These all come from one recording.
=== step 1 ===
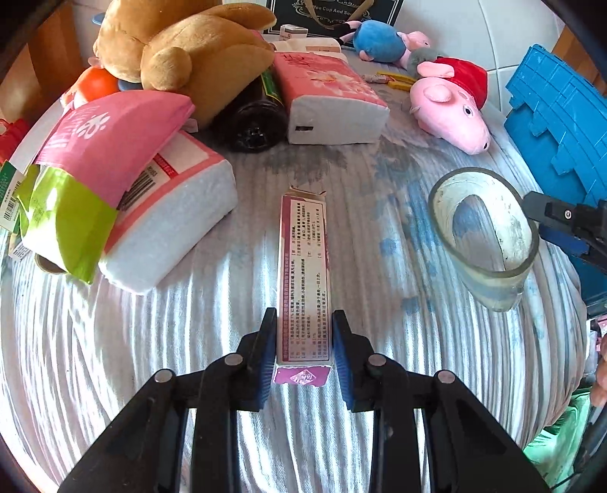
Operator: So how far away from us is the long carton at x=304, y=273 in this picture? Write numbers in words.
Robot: twelve centimetres
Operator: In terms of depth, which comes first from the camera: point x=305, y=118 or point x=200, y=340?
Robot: point x=200, y=340
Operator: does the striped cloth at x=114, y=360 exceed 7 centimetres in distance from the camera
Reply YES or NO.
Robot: YES
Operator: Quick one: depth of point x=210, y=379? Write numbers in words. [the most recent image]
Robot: seven centimetres
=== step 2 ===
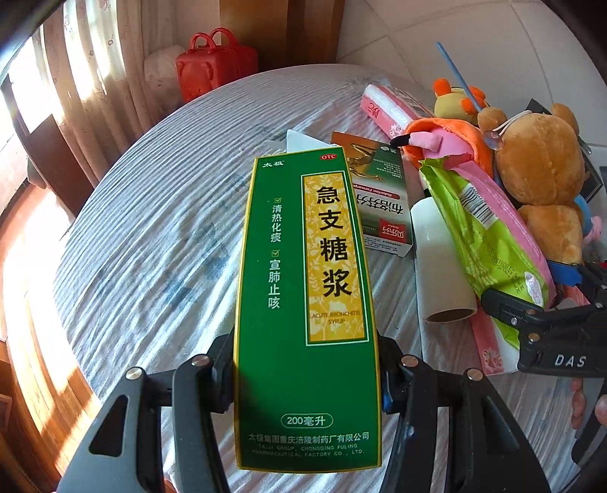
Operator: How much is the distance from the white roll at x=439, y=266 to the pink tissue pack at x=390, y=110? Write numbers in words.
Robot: twenty-two centimetres
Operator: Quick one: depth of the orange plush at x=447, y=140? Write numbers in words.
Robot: nineteen centimetres
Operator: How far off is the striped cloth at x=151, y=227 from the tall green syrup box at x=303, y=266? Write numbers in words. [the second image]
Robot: seventeen centimetres
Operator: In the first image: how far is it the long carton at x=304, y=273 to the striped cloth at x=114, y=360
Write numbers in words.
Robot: thirteen centimetres
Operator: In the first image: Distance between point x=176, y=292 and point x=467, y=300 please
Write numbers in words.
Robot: twenty centimetres
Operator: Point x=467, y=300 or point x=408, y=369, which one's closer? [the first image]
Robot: point x=408, y=369
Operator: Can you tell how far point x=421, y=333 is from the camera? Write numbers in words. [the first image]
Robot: thirteen centimetres
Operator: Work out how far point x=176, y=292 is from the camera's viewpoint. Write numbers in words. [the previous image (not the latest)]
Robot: twelve centimetres
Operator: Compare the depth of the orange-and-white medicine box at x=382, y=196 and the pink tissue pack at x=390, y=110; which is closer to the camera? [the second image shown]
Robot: the orange-and-white medicine box
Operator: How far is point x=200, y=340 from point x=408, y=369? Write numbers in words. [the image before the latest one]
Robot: twelve centimetres
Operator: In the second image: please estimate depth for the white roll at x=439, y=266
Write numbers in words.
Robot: fifteen centimetres
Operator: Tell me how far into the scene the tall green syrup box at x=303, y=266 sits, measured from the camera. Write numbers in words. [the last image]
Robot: nine centimetres
